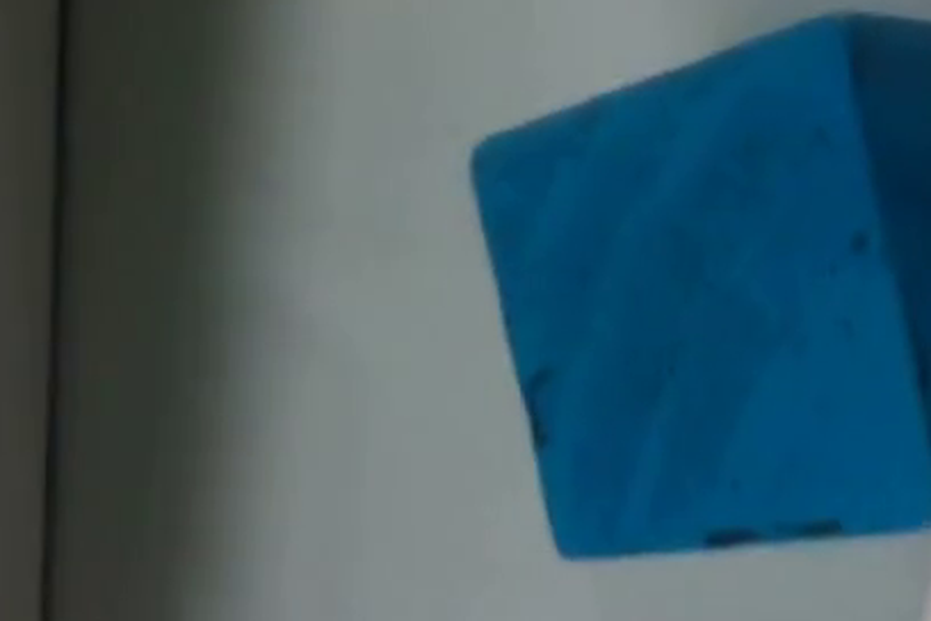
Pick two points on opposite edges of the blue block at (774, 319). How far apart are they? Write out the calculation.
Actual span: about 5.0 cm
Opposite edges: (750, 41), (793, 539)
Span in the image = sqrt((793 - 750)^2 + (539 - 41)^2) = 500 px
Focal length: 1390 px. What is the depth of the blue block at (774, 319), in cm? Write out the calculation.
Depth = focal length * actual span / span in the image = 1390 * 5.0 / 500 = 13.9 cm
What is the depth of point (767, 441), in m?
0.14
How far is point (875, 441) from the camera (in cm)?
13.5
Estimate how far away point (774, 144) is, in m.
0.14
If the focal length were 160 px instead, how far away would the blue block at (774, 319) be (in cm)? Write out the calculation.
Depth = focal length * actual span / span in the image = 160 * 5.0 / 500 = 1.6 cm
